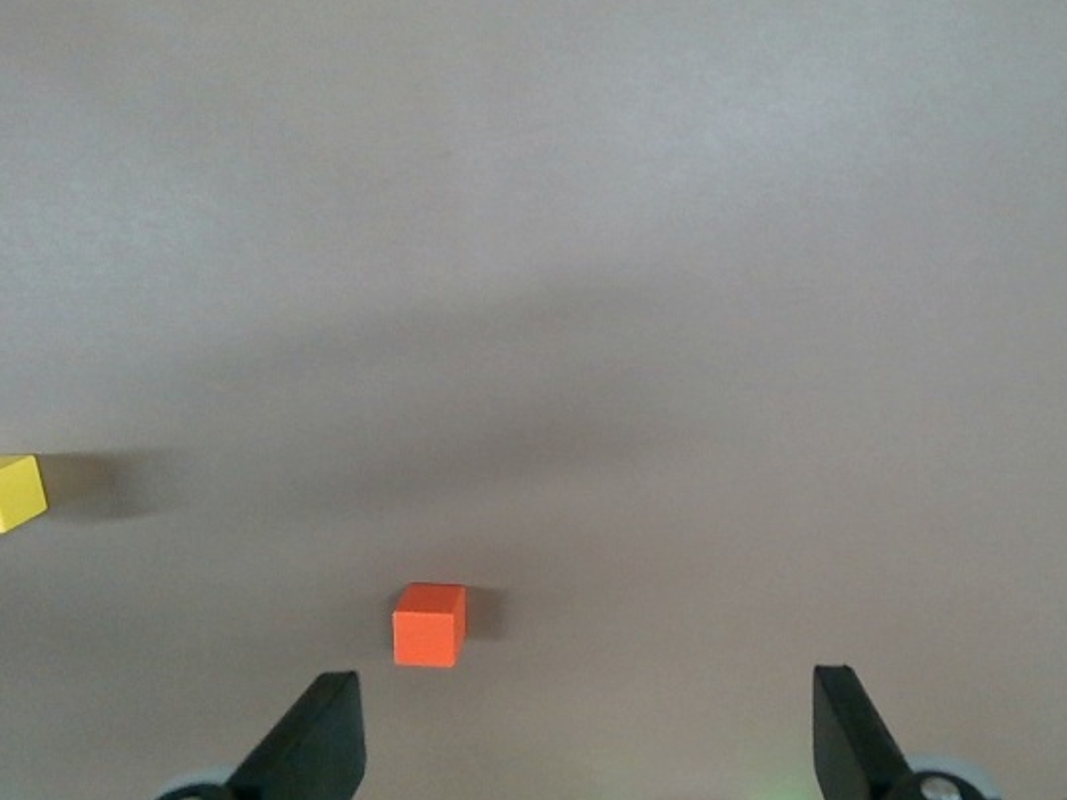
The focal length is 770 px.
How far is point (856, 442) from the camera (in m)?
0.63
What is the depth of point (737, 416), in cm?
62.7
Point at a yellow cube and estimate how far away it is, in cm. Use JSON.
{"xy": [18, 492], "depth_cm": 60.9}
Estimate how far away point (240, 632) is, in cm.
67.5
